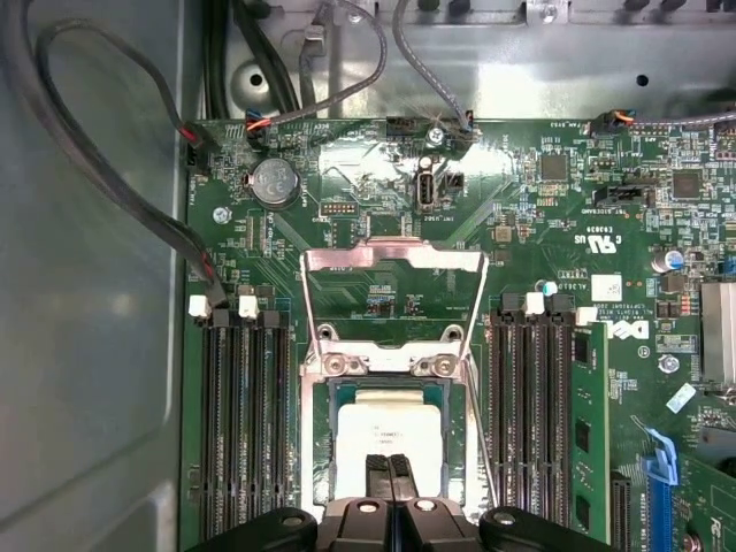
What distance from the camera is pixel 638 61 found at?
0.706 feet

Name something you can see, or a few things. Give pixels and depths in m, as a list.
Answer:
- cpu [390,429]: 0.187 m

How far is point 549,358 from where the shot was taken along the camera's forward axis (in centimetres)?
19.1

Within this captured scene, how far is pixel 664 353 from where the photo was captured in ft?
0.64

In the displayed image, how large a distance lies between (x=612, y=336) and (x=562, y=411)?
0.04m

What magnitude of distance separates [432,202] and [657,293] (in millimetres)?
106

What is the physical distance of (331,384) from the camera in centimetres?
19.2

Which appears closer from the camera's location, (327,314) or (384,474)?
(384,474)

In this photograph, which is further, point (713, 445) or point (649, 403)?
point (649, 403)

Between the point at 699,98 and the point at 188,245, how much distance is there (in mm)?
238

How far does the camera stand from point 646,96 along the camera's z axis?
214 mm

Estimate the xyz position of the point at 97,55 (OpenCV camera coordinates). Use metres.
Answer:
(-0.085, -0.070, 0.140)

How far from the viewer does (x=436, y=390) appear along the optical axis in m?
0.19

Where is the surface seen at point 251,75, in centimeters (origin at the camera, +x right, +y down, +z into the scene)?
(-5.7, -10.1, 22.0)

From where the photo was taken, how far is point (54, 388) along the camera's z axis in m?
0.12

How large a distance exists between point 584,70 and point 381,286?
0.471ft

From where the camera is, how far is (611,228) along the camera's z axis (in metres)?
0.20

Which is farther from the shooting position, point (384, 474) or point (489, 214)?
point (489, 214)
